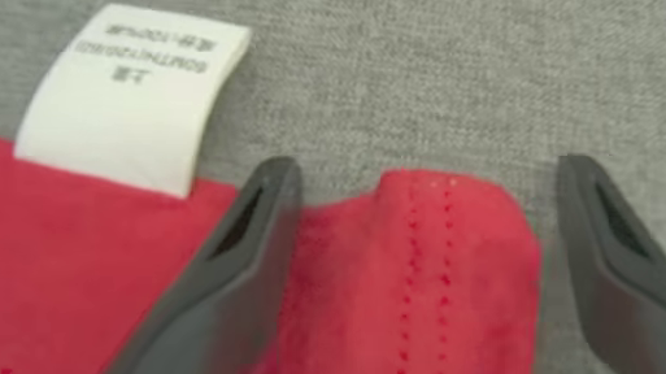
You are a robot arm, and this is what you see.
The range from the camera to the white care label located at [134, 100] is 0.100 metres.
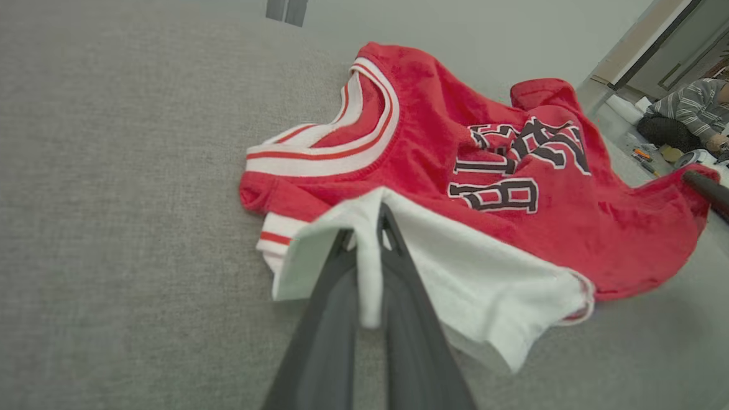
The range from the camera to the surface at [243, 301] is 0.129 metres.
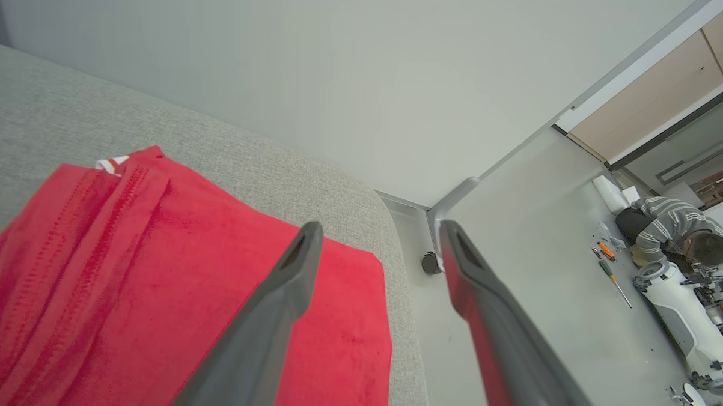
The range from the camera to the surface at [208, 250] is 0.164 metres.
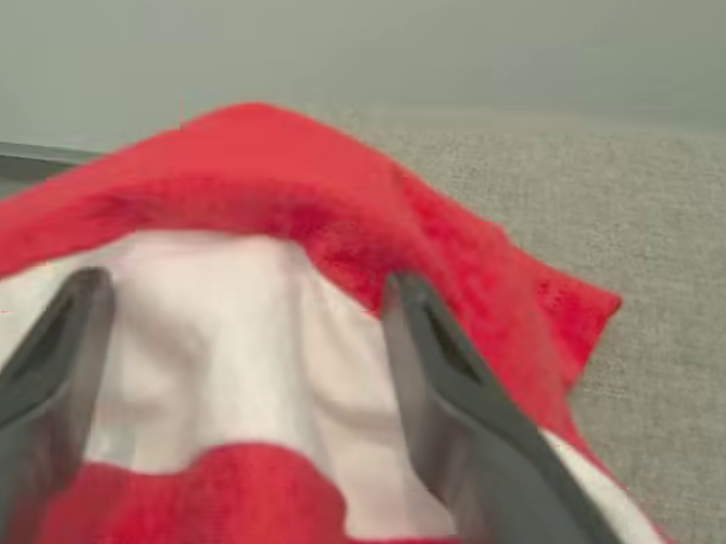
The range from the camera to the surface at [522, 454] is 0.080 metres.
